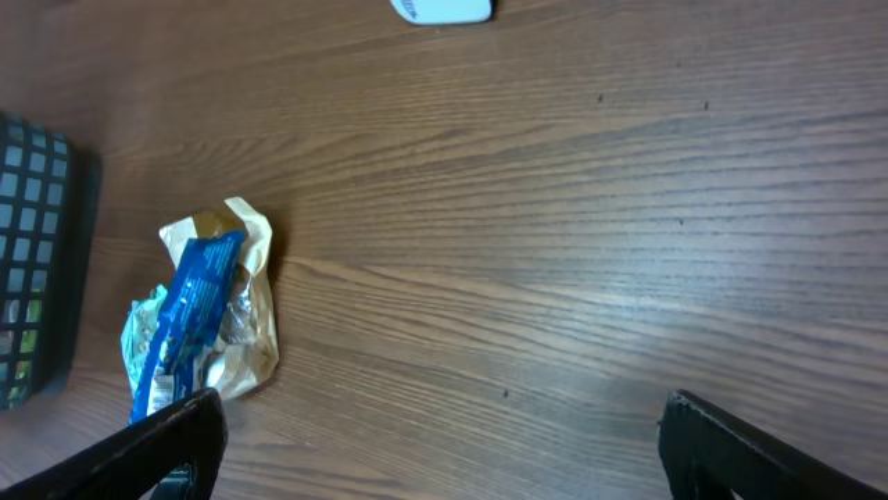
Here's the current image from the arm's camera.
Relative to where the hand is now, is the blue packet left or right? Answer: Left, no doubt.
